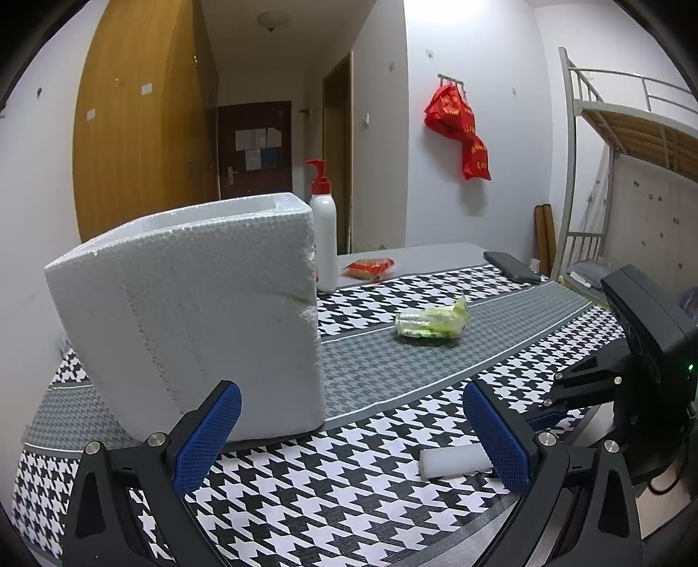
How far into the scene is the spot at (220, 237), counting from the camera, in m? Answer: 0.111 m
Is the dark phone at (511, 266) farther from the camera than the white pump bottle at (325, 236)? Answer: yes
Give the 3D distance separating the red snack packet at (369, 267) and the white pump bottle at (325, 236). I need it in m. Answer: 0.111 m
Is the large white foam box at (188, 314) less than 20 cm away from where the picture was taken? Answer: yes
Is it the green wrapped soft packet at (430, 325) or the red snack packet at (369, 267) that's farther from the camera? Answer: the red snack packet
